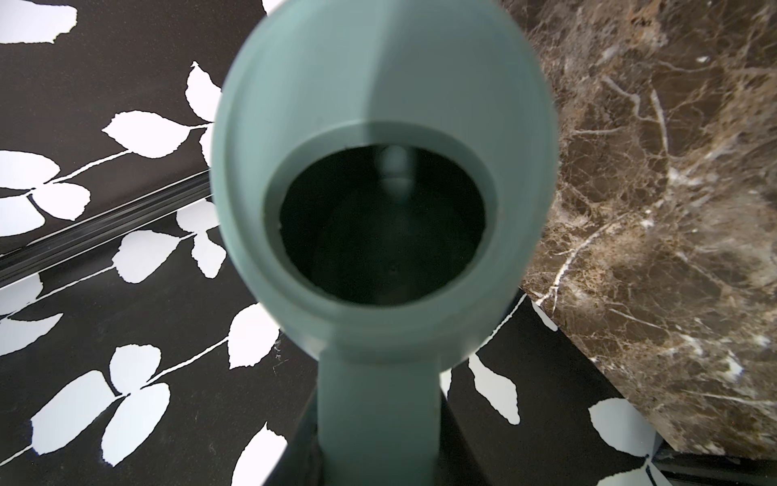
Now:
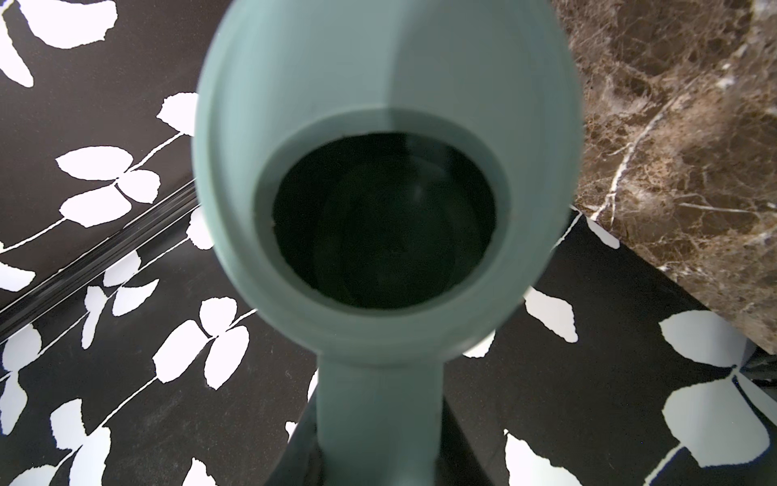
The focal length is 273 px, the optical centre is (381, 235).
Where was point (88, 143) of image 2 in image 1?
[2, 146]
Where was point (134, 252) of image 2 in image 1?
[35, 275]
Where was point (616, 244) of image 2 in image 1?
[554, 328]
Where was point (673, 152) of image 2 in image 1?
[606, 266]
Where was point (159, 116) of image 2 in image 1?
[105, 130]
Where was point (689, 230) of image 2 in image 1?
[616, 332]
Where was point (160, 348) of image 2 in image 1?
[44, 406]
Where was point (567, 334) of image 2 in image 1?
[510, 415]
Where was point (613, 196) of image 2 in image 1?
[556, 289]
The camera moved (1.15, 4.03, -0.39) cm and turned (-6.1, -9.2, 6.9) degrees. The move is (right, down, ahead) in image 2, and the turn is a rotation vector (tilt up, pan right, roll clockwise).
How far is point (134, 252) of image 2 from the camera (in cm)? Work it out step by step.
Same point in image 1: (35, 275)
Lens distortion: small
With the camera's turn undone = (35, 275) rotated by (6.1, 9.2, -6.9) degrees = (139, 273)
Parallax in y = 273 - 252 = 21 px
Pixels from centre = 273 - 235 = 38 px
Depth = (focal length * move down - pixels from centre * move ahead) / parallax = (273 * 4.03 - 38 * (-0.39)) / 21 = (1100.19 - (-14.82)) / 21 = 1115.01 / 21 = 53.1 cm
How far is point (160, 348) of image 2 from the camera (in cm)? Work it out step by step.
Same point in image 1: (44, 406)
Lens distortion: small, but non-square pixels can throw off triangulation
Depth by eye ≈ 43.6 cm
